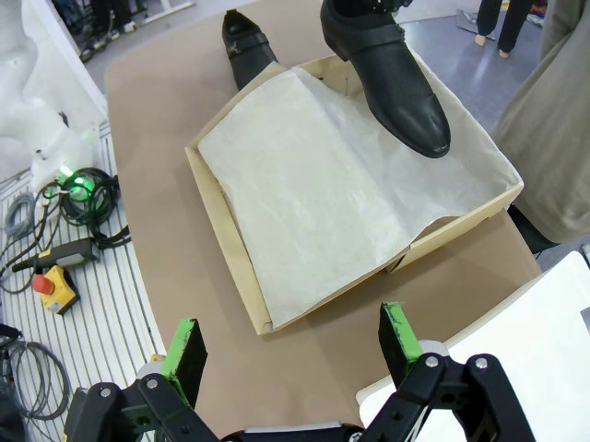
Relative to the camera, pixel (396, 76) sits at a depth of thirty-four centimetres.
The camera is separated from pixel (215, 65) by sixty-seven centimetres.
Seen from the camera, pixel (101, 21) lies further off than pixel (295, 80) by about one hundred sixty-five centimetres.
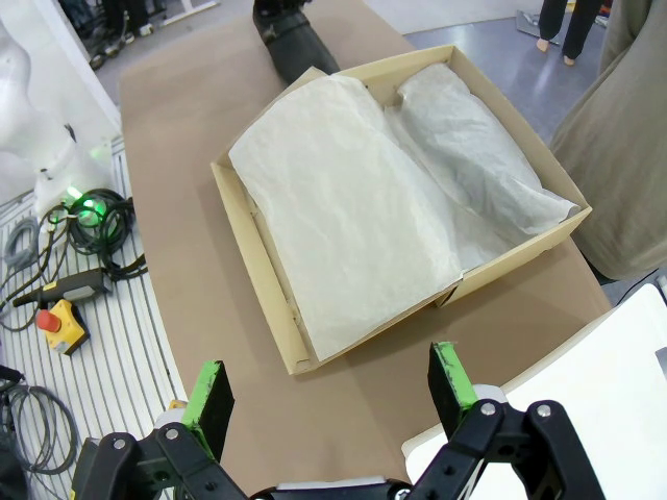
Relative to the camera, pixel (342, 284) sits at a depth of forty-four centimetres.
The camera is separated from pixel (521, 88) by one hundred eighty-five centimetres.
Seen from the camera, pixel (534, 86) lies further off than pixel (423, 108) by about one hundred thirty-six centimetres.
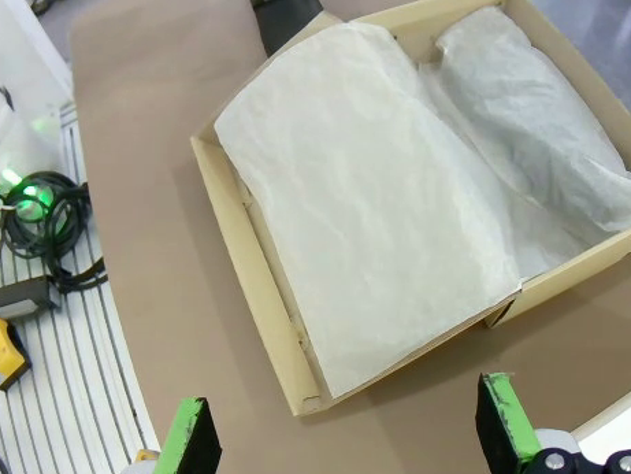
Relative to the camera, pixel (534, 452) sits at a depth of nine centimetres.
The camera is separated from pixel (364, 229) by forty-five centimetres.
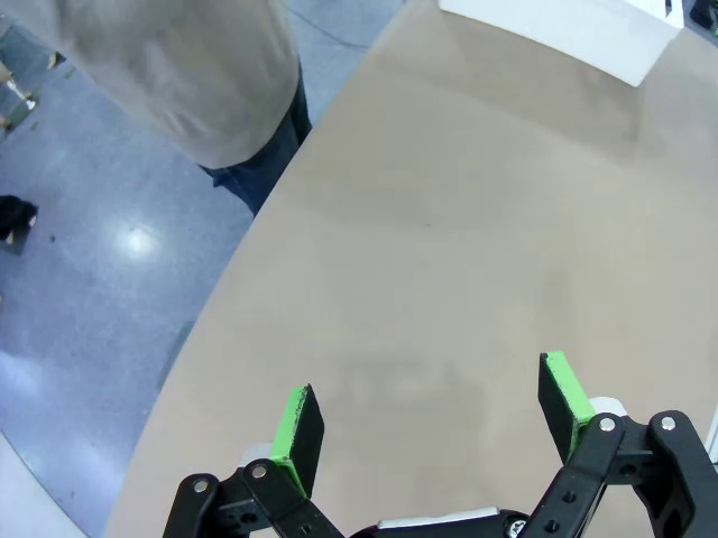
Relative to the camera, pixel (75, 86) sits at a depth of one hundred ninety-two centimetres.
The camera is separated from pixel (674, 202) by forty centimetres.
